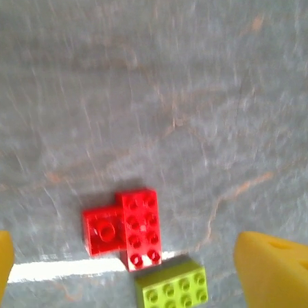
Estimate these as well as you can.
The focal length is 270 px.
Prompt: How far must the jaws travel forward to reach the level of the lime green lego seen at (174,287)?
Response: About 0.090m.

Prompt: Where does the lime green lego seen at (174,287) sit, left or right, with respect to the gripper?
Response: Right.

